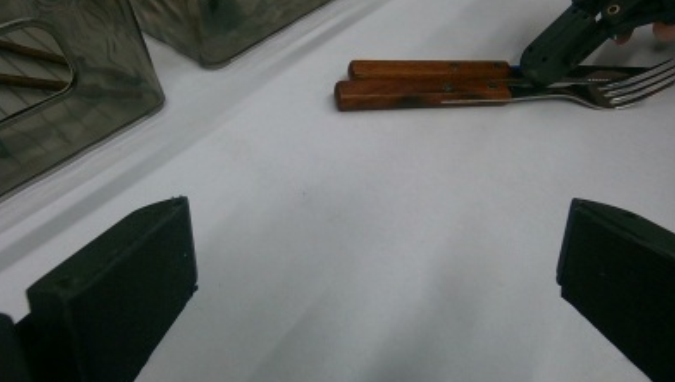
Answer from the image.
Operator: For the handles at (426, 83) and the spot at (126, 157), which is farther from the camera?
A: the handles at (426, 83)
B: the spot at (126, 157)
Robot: A: the handles at (426, 83)
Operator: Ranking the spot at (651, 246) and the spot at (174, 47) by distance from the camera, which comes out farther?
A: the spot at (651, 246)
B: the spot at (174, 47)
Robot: B: the spot at (174, 47)
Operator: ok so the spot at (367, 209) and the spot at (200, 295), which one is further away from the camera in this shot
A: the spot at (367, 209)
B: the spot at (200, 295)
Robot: A: the spot at (367, 209)
